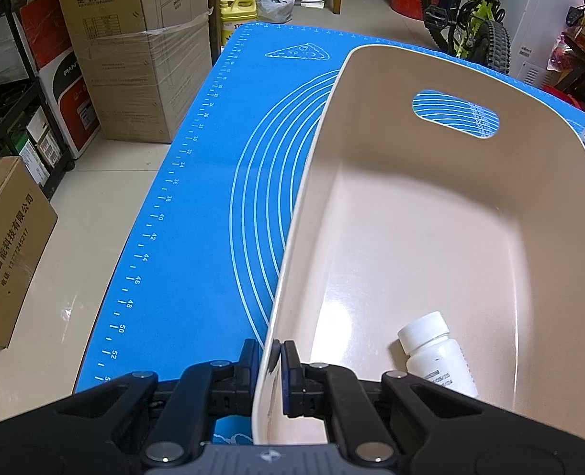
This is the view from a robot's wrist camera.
I want to know how far point column 399, row 321 is from the camera. A rough figure will do.
Roughly 24cm
For the log: distance between point column 211, row 323 and point column 483, row 291? A rough figure will do.
Roughly 21cm
Checking: how far is point column 371, row 110 from my camera right now? A rough figure will do.
Roughly 28cm
Give me the depth of point column 483, row 291. A rough figure will do.
Roughly 26cm
Which has the larger distance to the camera, point column 445, row 118 or point column 338, row 374?
Point column 445, row 118
How far into the scene is point column 99, row 348, counting from the camera? A rough figure will do.
Roughly 21cm
Could you estimate how far point column 211, row 323 is from the camera? A rough figure will do.
Roughly 23cm
how far is it point column 371, row 110 to point column 338, row 374
A rough figure will do.
Roughly 24cm
